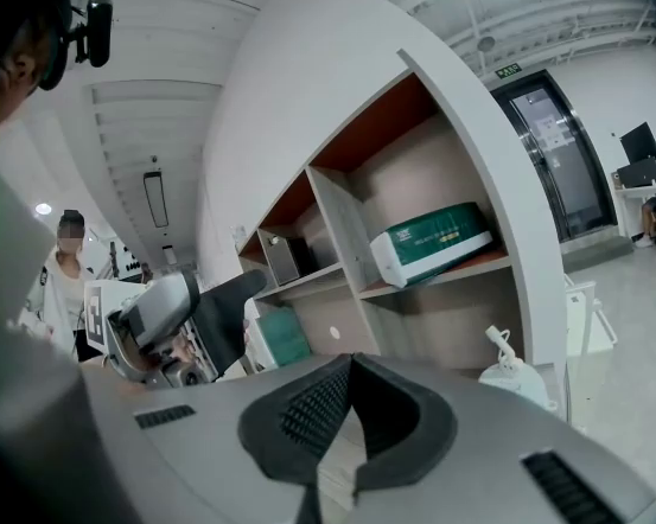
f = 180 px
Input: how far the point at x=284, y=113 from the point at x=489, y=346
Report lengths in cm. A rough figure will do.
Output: The distance from the point at x=284, y=113 to the point at x=489, y=346 is 91 cm.
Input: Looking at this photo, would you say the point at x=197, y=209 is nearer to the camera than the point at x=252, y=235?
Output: no
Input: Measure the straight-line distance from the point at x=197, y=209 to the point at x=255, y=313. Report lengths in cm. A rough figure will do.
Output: The distance from the point at x=197, y=209 to the point at x=255, y=313 is 218 cm.
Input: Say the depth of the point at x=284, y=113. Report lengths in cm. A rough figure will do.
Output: By my estimate, the point at x=284, y=113 is 54 cm from the camera.
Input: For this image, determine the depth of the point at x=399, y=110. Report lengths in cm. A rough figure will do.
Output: Measured from the camera, the point at x=399, y=110 is 23 cm away.
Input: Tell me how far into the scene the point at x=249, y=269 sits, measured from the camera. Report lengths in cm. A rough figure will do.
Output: The range from the camera to the point at x=249, y=269 is 80 cm.
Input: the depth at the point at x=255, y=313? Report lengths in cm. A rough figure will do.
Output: The estimated depth of the point at x=255, y=313 from the camera is 127 cm.
